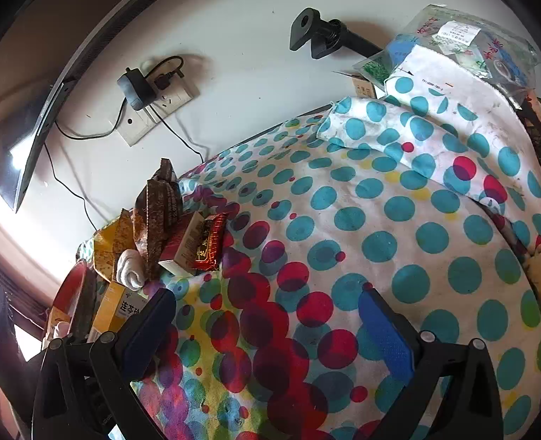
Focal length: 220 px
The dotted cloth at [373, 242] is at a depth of 13.2 cm.
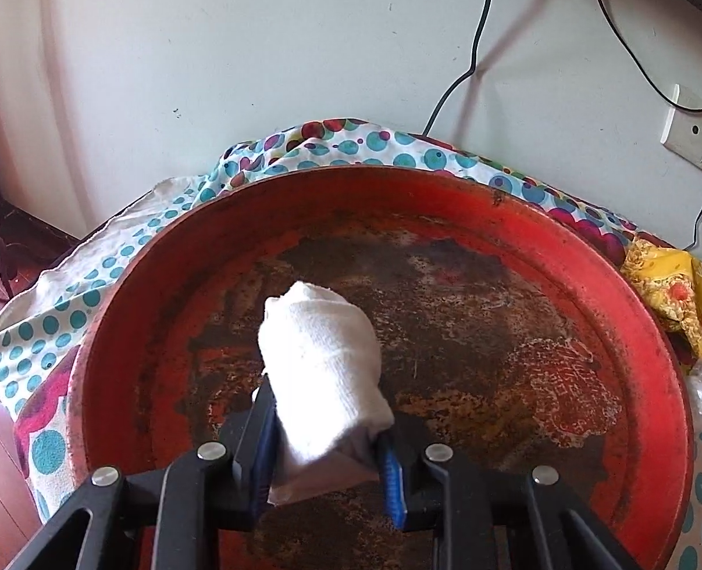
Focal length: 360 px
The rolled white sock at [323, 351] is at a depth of 10.2 cm.
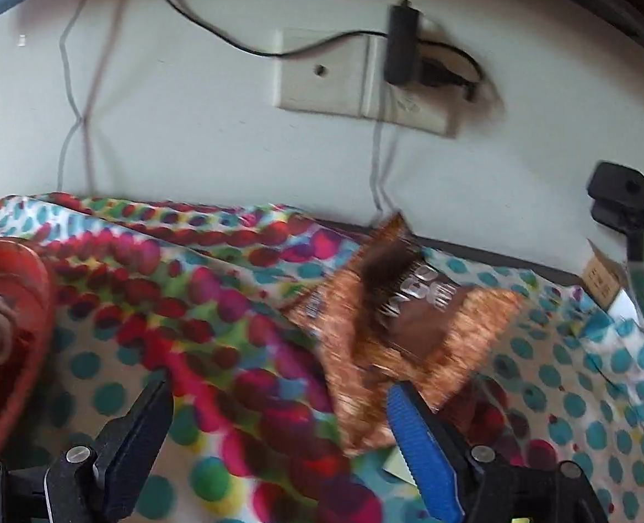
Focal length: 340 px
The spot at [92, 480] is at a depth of 5.1 cm.
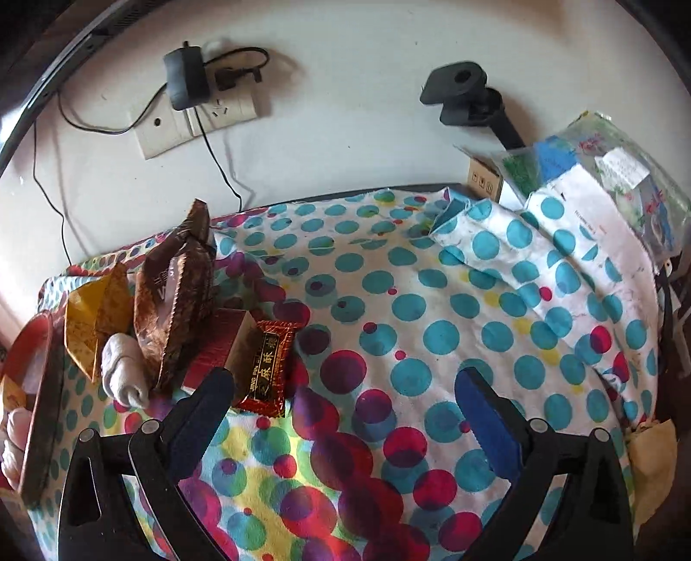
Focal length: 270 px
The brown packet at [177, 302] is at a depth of 13.0 cm.
